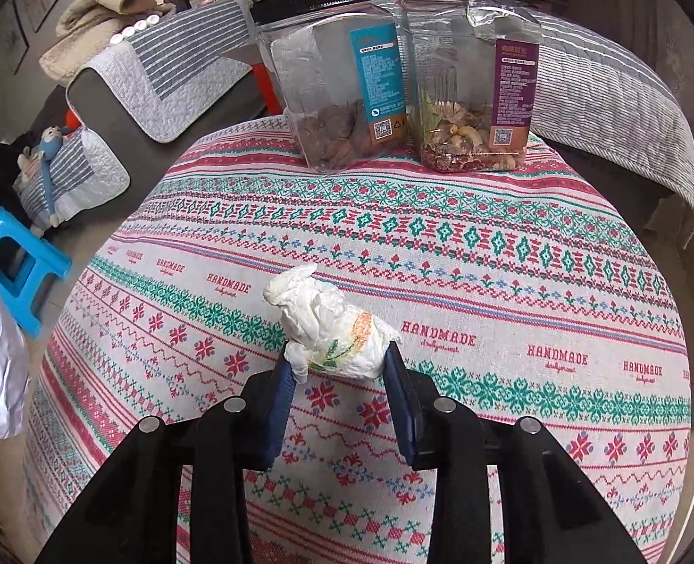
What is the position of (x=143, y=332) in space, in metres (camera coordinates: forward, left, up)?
(0.184, 0.158, -0.040)

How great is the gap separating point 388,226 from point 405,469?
145 millimetres

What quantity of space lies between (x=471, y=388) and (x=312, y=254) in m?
0.127

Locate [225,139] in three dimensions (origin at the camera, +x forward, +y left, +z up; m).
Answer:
(0.313, 0.153, 0.179)

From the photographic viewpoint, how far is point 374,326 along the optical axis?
0.112 meters

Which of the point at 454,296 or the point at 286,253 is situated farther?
the point at 286,253

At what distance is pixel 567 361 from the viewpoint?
0.395 feet

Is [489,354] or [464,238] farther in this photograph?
[464,238]

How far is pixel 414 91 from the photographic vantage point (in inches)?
6.90

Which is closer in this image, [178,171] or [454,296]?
[454,296]

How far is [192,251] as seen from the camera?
8.47 inches

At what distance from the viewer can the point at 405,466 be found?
0.377 ft

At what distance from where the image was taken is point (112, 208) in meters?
0.705

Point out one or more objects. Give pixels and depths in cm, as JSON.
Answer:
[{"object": "teal label", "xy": [379, 71], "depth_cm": 16.9}, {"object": "wadded printed napkin", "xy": [330, 332], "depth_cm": 10.5}]

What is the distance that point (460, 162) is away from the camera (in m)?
0.203

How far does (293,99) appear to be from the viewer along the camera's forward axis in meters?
0.183

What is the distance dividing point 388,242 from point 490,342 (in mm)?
87

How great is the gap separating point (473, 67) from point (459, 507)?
21.5 centimetres
